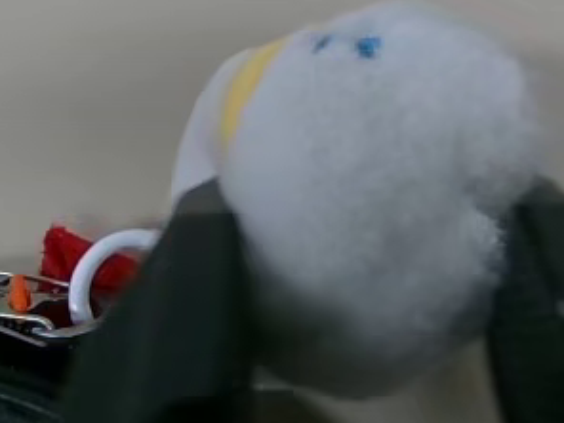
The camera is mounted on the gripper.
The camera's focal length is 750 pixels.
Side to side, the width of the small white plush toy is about 34 mm.
